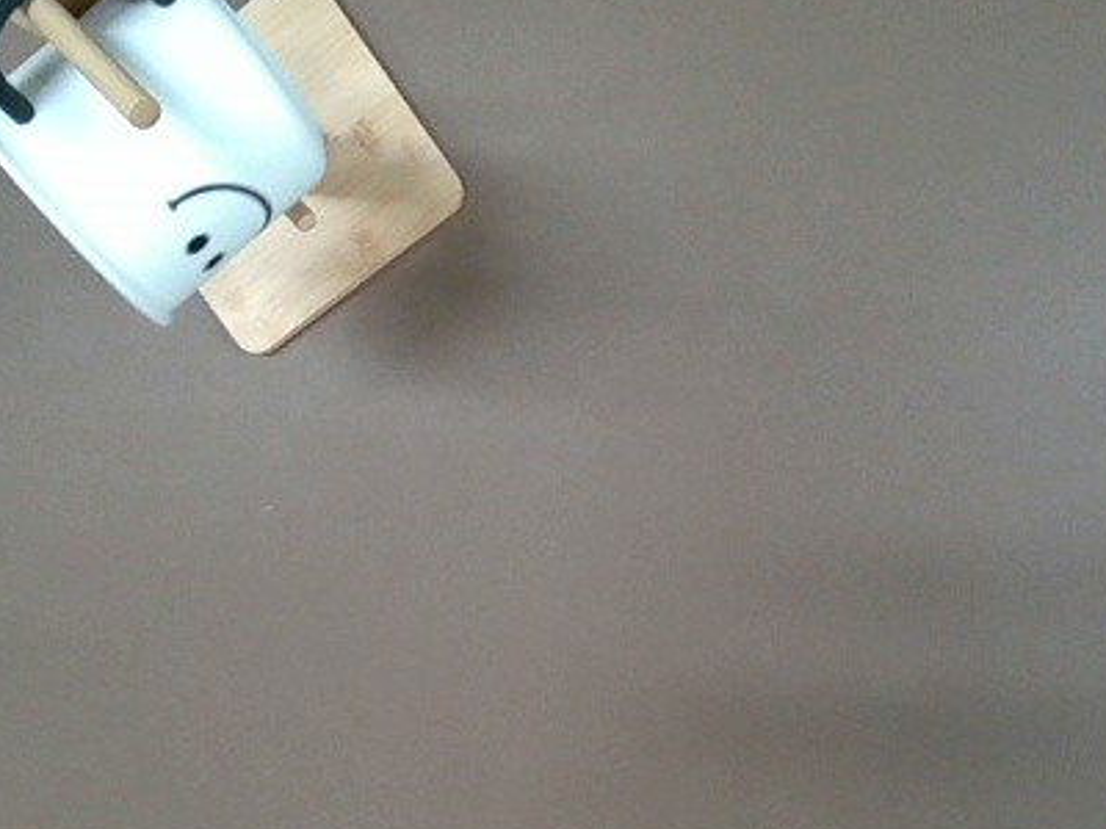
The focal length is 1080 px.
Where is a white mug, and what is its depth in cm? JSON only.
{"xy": [158, 200], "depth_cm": 33.5}
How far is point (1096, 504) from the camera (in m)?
0.610
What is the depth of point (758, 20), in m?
0.589
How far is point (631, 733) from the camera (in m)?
0.651
